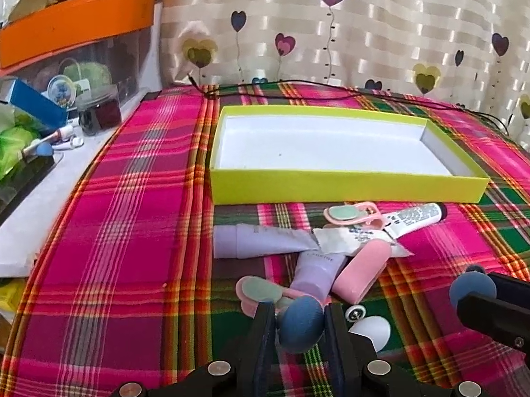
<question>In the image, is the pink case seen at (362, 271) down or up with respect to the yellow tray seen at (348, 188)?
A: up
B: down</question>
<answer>B</answer>
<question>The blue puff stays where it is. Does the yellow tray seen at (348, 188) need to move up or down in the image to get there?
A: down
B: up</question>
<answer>A</answer>
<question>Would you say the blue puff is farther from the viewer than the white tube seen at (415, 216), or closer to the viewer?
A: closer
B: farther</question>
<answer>A</answer>
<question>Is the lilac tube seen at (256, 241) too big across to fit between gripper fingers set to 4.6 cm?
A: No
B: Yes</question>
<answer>A</answer>
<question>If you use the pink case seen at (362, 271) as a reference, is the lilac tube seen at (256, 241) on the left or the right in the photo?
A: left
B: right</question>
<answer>A</answer>
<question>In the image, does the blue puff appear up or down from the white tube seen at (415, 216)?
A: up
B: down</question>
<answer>B</answer>
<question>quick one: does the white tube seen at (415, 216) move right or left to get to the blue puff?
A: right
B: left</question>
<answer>B</answer>
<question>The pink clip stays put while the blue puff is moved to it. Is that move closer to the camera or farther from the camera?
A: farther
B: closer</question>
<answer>A</answer>
